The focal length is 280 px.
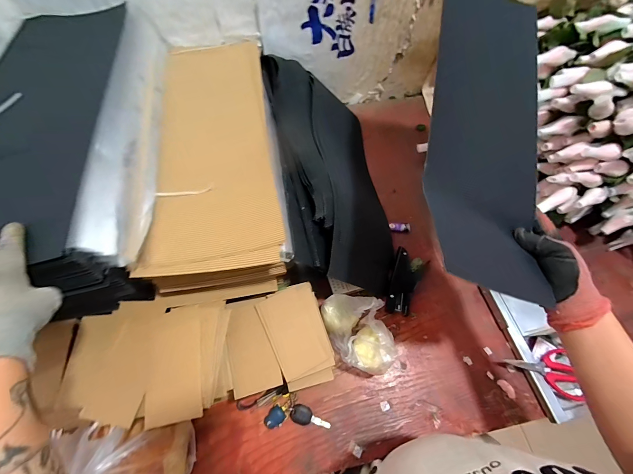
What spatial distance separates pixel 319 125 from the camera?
643 mm

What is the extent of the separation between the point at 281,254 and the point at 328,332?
219mm

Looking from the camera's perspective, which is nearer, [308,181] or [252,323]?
[252,323]

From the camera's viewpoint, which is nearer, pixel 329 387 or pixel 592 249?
pixel 329 387

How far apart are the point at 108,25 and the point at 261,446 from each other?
0.920m

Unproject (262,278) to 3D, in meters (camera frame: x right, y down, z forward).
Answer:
(-0.099, 0.077, 0.505)

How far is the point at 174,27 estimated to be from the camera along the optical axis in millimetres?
651

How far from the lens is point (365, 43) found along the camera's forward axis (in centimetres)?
77.8

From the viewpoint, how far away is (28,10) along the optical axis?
0.579 meters

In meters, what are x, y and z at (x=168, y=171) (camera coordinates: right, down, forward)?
(-0.256, -0.113, 0.476)

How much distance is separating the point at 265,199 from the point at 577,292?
0.454m

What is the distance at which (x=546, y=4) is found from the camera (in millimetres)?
601

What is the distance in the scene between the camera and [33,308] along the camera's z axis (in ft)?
0.972

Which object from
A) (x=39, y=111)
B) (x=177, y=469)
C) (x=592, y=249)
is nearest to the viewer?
(x=177, y=469)

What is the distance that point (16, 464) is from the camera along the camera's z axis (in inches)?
8.61

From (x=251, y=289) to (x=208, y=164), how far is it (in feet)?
0.798

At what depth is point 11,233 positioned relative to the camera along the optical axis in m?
0.327

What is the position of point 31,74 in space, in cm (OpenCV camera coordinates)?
(-52.8, -30.2, 51.0)

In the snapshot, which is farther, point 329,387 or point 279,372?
point 329,387

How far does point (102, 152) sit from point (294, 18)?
57.3 centimetres

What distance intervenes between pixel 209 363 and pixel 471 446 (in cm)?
35.4

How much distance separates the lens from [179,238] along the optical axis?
1.375 feet

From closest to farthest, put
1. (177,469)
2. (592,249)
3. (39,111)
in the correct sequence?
(177,469)
(39,111)
(592,249)
